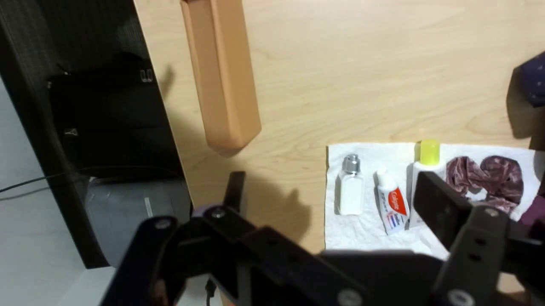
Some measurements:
In the real world, how wide is the small white bottle near column 351, row 193? -> It measures about 3.1 cm.
Can you tell how far the mauve velvety scrunchie near column 506, row 170 is from the camera? -> The camera is 38.6 cm from the mauve velvety scrunchie near column 506, row 170.
What distance separates the white-and-red toothpaste tube near column 393, row 204 from the camera? -> Approximately 40.8 cm.
So how far away from us is the small white bottle near column 351, row 193 in this picture? -> 41.8 cm, roughly.
